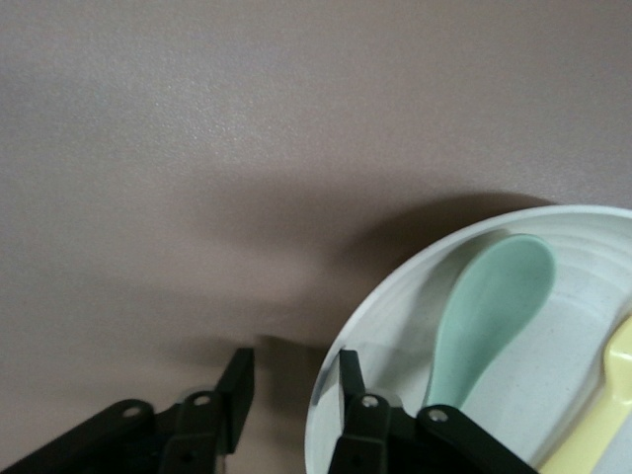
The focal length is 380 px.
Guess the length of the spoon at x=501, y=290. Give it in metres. It comes to about 0.072 metres.
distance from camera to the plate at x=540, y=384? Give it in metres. Approximately 0.175 metres.
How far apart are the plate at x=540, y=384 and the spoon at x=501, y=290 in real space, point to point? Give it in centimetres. That's roughly 5.7 centimetres.
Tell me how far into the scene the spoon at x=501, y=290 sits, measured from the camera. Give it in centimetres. Around 15.5 centimetres.
